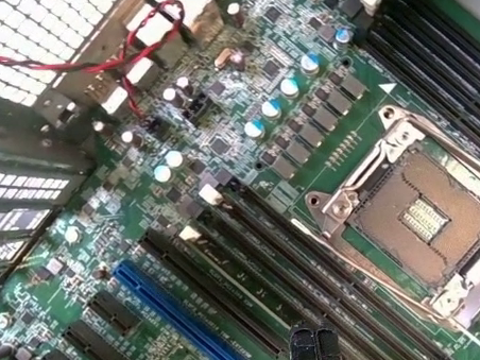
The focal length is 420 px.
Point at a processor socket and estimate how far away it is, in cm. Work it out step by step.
Pixel: (426, 219)
Endpoints: (378, 181), (469, 257)
Span in the image = √((469 − 378)² + (257 − 181)²) = 119 px
Physical span ≈ 5.8 cm
Depth = focal length × physical span ÷ span in the image = 420 × 5.8 ÷ 119 = 20.5 cm
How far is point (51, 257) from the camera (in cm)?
21.5
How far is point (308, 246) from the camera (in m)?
0.20
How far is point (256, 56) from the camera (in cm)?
20.7
